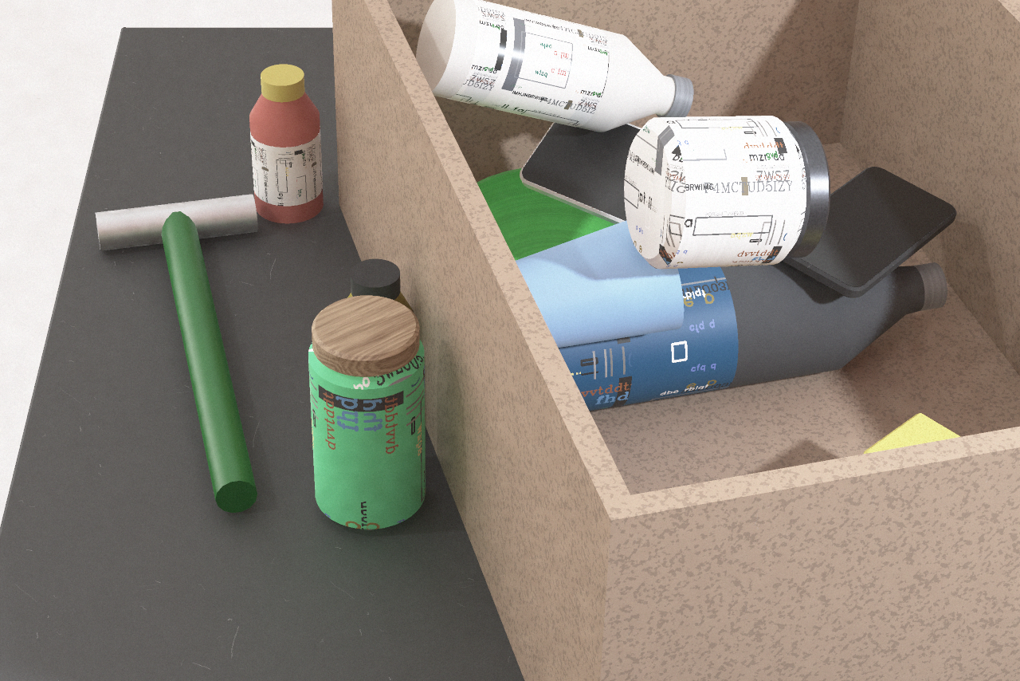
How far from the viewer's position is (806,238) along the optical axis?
3.763ft

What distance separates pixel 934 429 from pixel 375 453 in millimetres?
324

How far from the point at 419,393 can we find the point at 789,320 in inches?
9.87

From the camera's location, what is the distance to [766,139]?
3.711 feet

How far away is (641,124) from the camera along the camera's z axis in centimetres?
149.8

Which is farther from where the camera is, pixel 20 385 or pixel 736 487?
pixel 20 385

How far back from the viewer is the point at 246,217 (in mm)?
1433

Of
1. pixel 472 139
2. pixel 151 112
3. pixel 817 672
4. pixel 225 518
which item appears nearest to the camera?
pixel 817 672

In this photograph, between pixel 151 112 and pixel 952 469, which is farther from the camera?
pixel 151 112

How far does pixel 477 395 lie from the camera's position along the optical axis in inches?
44.10

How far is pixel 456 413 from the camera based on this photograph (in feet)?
3.887

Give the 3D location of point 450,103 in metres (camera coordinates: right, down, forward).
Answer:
(-0.042, -0.167, 1.441)

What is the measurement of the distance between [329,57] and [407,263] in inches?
17.36

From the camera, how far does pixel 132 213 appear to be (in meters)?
1.421

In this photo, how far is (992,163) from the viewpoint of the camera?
1.324m

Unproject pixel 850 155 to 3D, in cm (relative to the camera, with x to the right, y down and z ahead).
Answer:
(25.7, -14.0, 154.2)

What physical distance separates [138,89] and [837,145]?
54.6 centimetres
